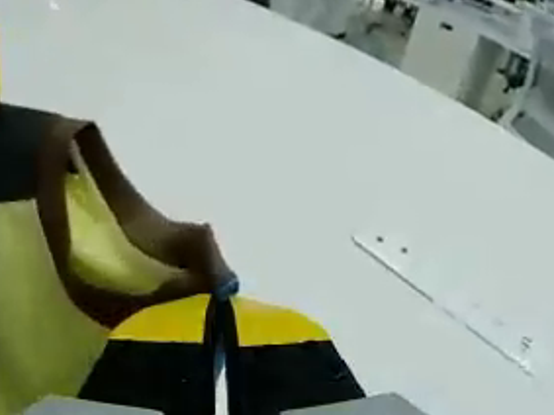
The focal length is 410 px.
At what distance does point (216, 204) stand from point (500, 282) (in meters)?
0.38

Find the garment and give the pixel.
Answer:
(26, 275)

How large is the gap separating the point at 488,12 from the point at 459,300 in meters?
2.79

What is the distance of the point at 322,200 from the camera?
53.2 cm

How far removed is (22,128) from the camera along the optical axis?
7.38 inches

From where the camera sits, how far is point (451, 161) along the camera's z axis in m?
0.68

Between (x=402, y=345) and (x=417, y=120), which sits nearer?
(x=402, y=345)

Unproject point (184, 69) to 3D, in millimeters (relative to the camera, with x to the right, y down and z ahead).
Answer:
(-172, -258, 732)

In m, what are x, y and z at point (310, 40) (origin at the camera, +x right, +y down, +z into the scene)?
(0.094, -0.432, 1.018)

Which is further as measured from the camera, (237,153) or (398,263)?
(237,153)

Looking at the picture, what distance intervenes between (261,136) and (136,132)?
0.19 m

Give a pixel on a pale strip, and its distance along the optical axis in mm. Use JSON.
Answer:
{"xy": [455, 304], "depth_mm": 439}

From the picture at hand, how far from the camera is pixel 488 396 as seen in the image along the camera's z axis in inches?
13.78

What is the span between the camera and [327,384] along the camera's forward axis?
0.07m

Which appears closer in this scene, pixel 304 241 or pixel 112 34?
pixel 304 241

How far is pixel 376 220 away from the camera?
0.53 meters

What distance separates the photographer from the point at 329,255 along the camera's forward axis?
461 mm

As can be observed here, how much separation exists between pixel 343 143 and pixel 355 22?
10.491 feet

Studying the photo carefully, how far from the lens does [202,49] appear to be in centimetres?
82.6
